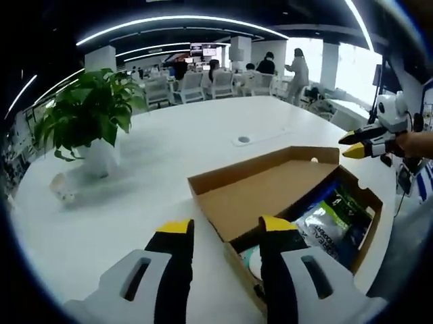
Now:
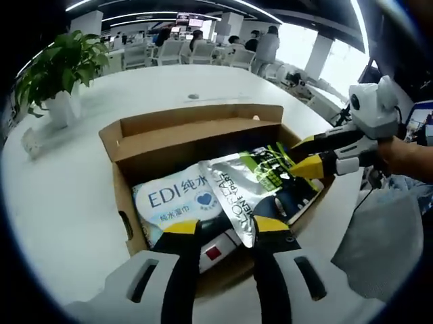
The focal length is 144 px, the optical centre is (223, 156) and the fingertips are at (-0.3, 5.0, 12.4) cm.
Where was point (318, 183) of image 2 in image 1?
[371, 211]
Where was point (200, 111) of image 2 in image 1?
[264, 160]
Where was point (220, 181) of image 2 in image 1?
[315, 232]
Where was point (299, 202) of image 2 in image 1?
[362, 231]
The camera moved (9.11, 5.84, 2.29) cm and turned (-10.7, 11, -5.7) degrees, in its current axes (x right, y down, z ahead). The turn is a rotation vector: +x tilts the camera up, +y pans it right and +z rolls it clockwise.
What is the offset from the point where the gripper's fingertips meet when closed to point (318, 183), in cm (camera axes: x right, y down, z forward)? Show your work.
Match in image 1: (371, 211)
Lens distortion: too large to triangulate
Depth by eye ≈ 20.4 cm
Right of the camera ≈ 16.4 cm
Down from the camera ≈ 4.7 cm
Offset = (right, down, depth) - fingertips = (16.4, 4.7, 20.4) - (-0.3, 5.0, 12.4) = (16.7, -0.3, 8.0) cm
If I closed now, would that point be between the fingertips? no
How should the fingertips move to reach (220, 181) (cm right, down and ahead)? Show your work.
Match in image 1: (315, 232)
Lens distortion: too large to triangulate
Depth by eye ≈ 16.9 cm
Right of the camera = (x - centre x) · depth / focal length = (220 - 223) · 16.9 / 144 = -0.4 cm
Down from the camera = (y - centre y) · depth / focal length = (181 - 156) · 16.9 / 144 = 2.9 cm
Offset = (right, down, depth) - fingertips = (-0.4, 2.9, 16.9) - (-0.3, 5.0, 12.4) = (-0.1, -2.1, 4.5) cm
If I closed now, would that point be between the fingertips? no
